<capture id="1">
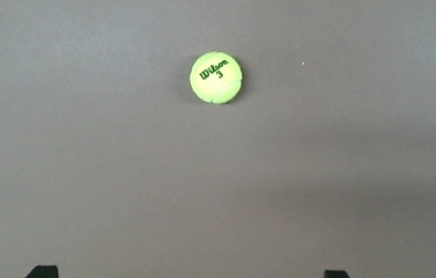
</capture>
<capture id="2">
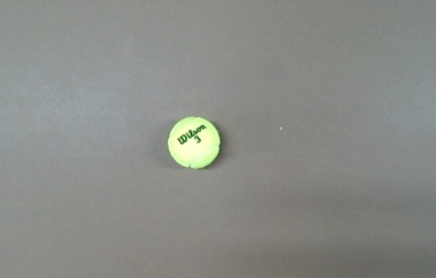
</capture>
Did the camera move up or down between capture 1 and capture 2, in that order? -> Up.
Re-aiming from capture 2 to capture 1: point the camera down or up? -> Down.
